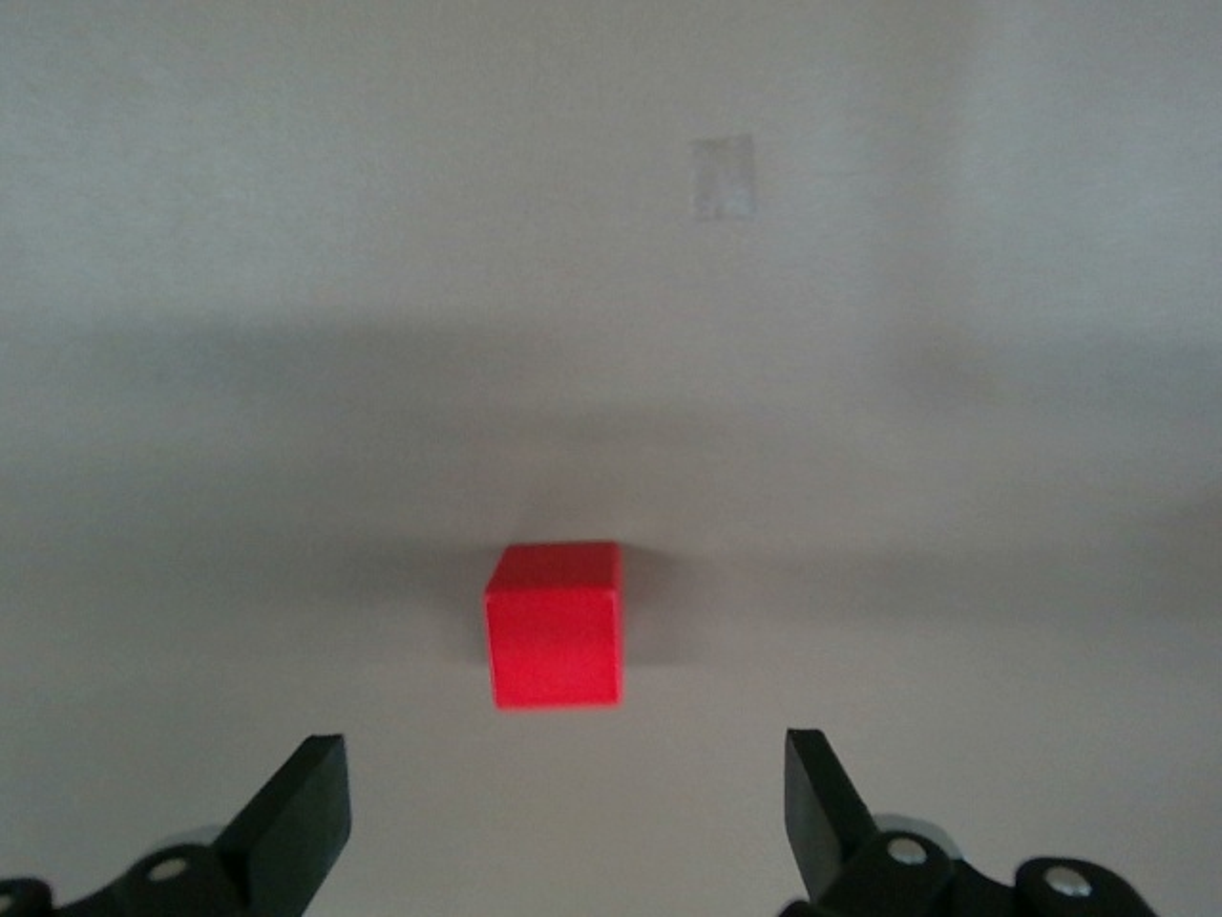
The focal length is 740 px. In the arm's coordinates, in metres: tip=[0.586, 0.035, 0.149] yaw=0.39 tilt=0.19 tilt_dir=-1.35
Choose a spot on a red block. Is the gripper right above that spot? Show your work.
Red block: at (554, 593)
Going straight down, the gripper lands at: (602, 520)
Error right in the picture ≈ -0.016 m
Error up in the picture ≈ -0.012 m
Picture right, in the arm's axes = (cos(yaw), sin(yaw)) = (cos(0.39), sin(0.39)) = (0.925, 0.380)
Picture up, in the arm's axes = (-sin(yaw), cos(yaw)) = (-0.380, 0.925)
Move = error right * picture right + error up * picture up = -0.016 * (0.925, 0.380) + (-0.012) * (-0.380, 0.925) = (-0.010, -0.017) m
Goal = tip + move = (0.586, 0.035) + (-0.010, -0.017) = (0.576, 0.018) m
Length of the move = sqrt((-0.010)^2 + (-0.017)^2) = 0.01972 m
Lined up (within 0.02 m)? 0.01972 < 0.02, so yes
